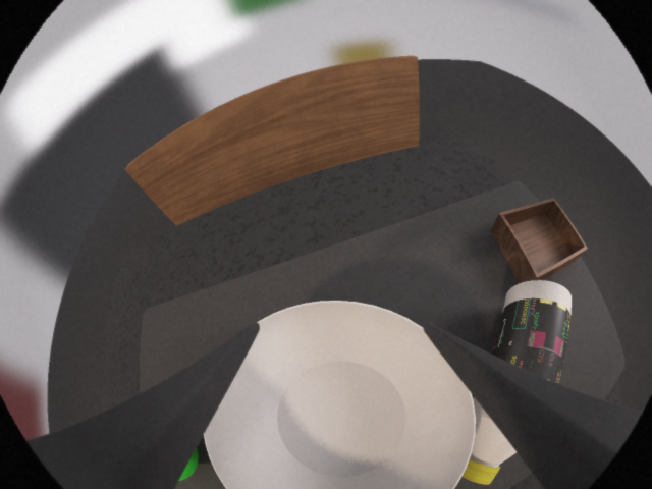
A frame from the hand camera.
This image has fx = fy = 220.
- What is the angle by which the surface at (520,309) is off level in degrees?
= 60
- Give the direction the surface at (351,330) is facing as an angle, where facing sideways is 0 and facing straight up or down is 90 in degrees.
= 39
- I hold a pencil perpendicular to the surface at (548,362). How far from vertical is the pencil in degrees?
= 2
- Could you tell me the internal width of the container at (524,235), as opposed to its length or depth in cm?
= 7.0
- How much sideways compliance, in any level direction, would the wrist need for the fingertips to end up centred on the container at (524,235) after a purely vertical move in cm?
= 22.9
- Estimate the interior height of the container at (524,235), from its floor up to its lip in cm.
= 2.6
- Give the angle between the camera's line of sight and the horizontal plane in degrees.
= 53
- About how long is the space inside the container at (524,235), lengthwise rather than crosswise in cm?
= 10.0
